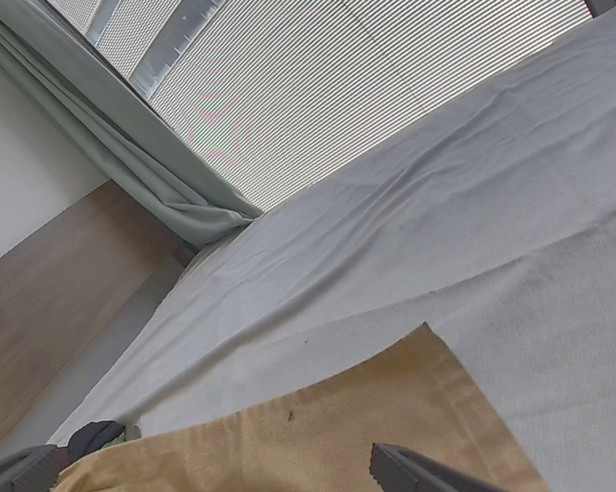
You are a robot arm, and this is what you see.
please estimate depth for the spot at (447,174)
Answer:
roughly 515 millimeters
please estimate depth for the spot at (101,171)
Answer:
roughly 1085 millimeters
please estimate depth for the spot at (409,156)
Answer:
roughly 688 millimeters
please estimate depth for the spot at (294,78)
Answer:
roughly 965 millimeters
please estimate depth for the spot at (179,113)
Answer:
roughly 1070 millimeters
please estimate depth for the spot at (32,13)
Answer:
roughly 815 millimeters
